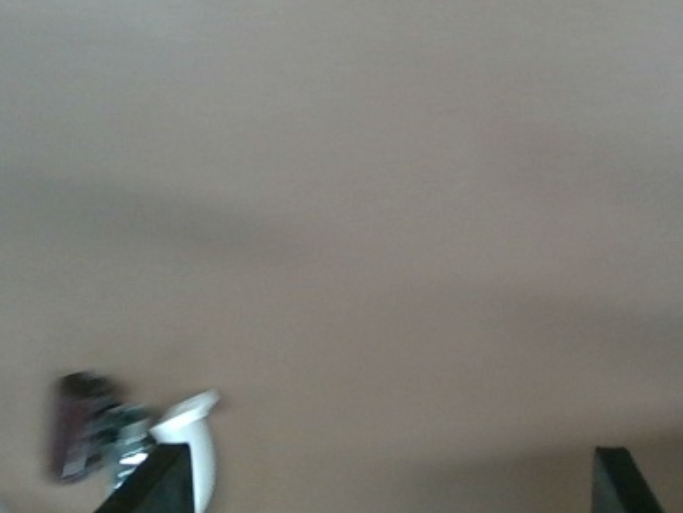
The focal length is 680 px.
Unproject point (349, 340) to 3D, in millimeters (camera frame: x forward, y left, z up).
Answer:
(412, -6, -50)

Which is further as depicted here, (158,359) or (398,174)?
(158,359)

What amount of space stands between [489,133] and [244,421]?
23.2cm

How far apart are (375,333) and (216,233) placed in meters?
0.110

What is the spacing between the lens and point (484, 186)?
37.4 cm

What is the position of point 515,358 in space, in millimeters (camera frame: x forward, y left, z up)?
(400, -105, -61)

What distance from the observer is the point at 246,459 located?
44.6cm

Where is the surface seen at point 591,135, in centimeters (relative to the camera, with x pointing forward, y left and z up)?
(35.7, -13.7, 6.6)

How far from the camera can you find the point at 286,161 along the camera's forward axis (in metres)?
0.387

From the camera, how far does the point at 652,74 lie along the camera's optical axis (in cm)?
34.3

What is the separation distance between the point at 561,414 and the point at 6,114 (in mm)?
366

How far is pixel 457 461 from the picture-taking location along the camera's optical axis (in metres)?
0.424

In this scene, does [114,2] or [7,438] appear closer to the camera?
[114,2]

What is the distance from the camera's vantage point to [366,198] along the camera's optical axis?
386 mm

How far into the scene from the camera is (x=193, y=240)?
0.409 metres

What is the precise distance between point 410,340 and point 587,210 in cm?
12.9

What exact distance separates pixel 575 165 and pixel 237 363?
0.233m

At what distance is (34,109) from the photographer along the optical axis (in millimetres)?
401

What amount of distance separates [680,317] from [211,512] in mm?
320

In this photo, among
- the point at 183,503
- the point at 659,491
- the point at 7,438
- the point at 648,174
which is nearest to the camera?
the point at 183,503

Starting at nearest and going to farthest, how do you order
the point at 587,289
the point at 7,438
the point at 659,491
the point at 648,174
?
1. the point at 648,174
2. the point at 587,289
3. the point at 659,491
4. the point at 7,438

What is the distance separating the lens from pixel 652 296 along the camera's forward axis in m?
0.377

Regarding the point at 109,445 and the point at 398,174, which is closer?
the point at 398,174
